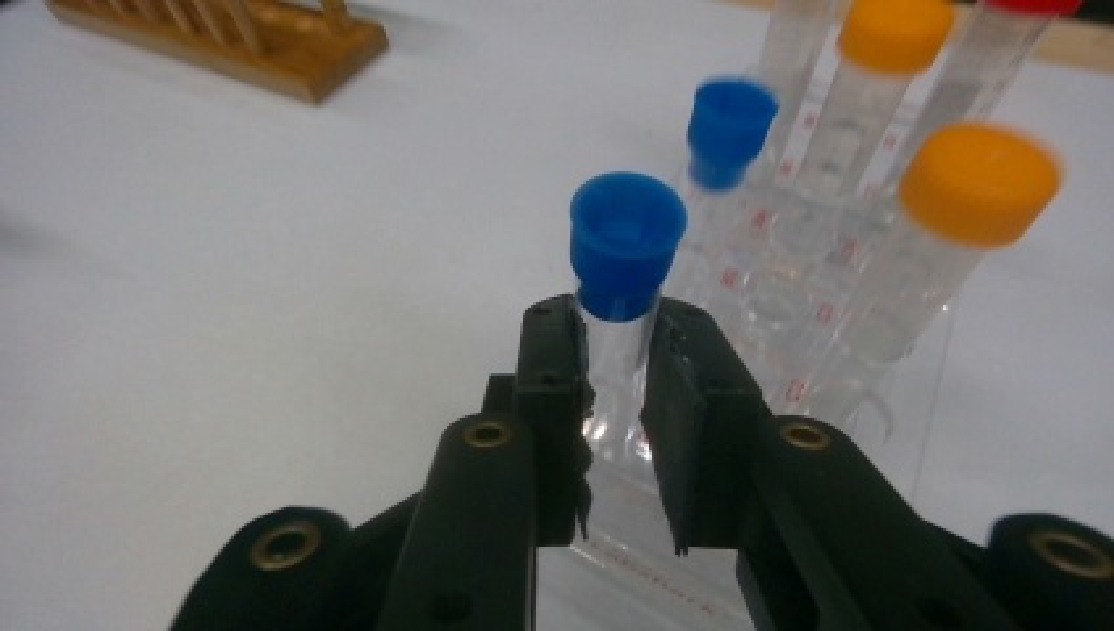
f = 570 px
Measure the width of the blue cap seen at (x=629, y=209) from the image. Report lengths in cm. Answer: Approximately 1.2cm.
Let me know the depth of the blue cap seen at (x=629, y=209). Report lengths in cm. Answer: Roughly 7.1cm.
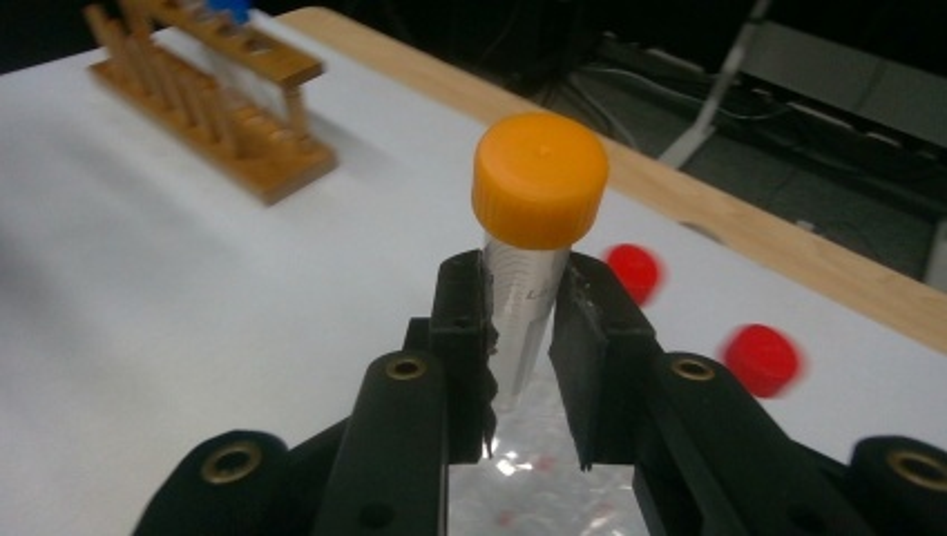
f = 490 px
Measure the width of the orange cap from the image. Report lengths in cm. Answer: Approximately 1.7cm.
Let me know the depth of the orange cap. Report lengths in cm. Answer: Roughly 6.1cm.
